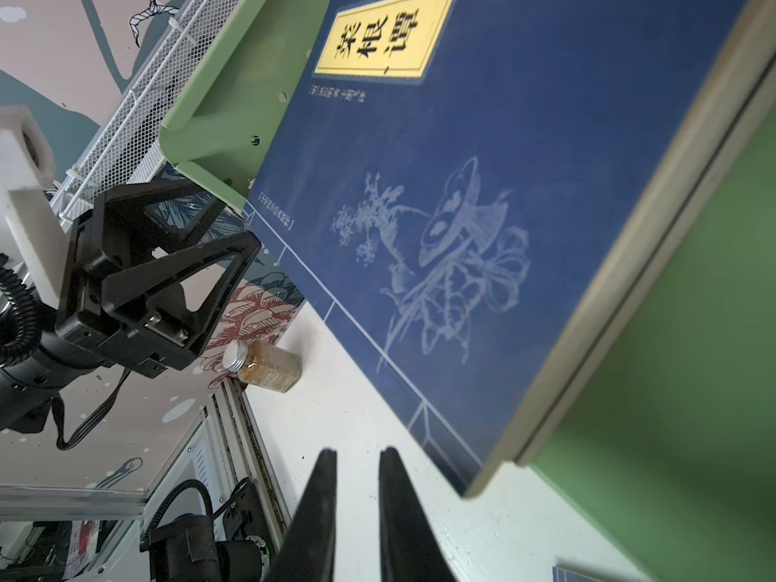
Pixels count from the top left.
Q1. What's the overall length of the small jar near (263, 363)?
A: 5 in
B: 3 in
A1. A

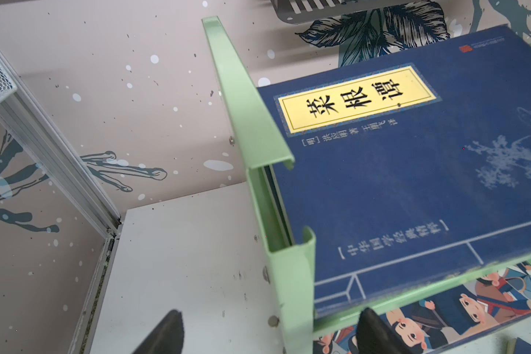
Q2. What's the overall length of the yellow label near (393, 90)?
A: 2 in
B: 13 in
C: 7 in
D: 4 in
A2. D

